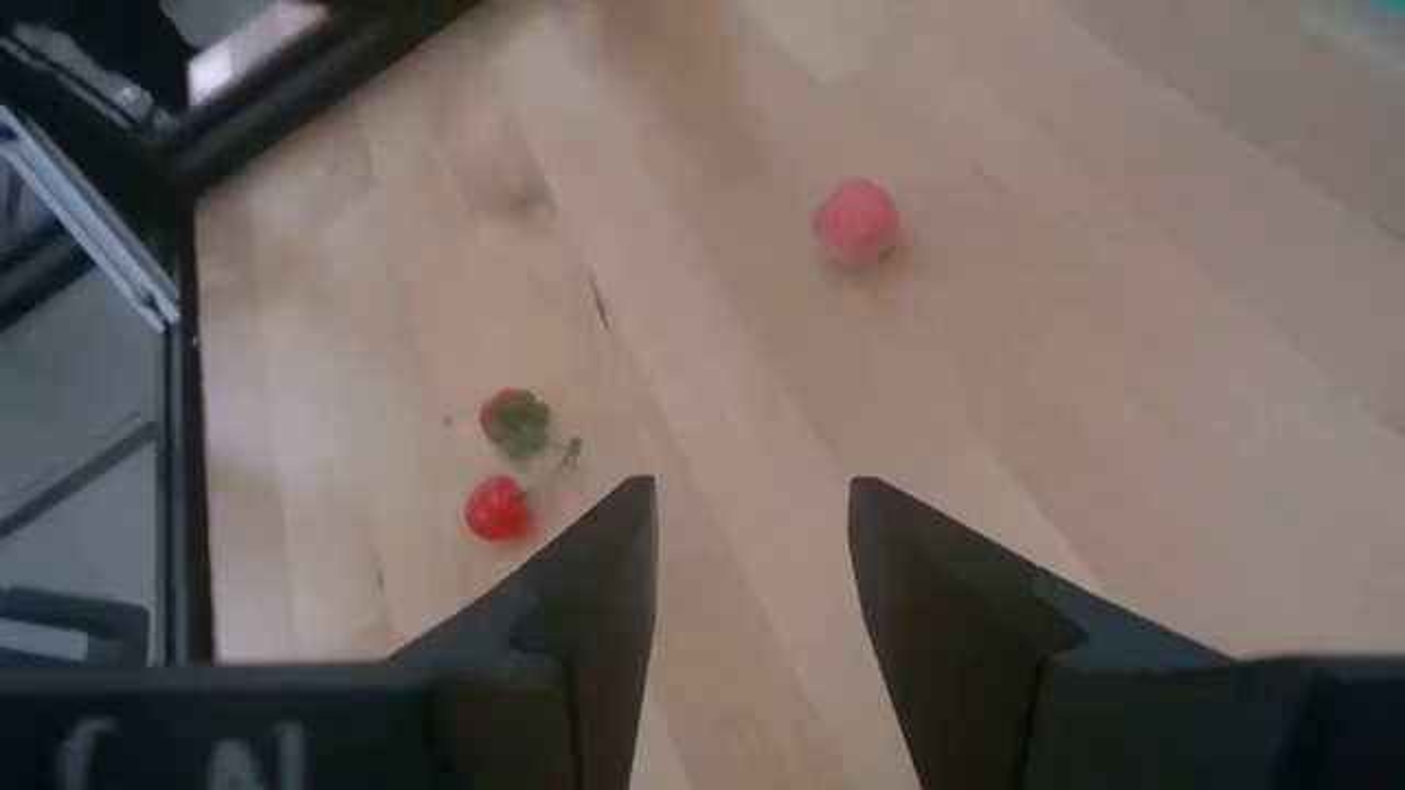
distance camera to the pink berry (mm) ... 270
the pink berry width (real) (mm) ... 32
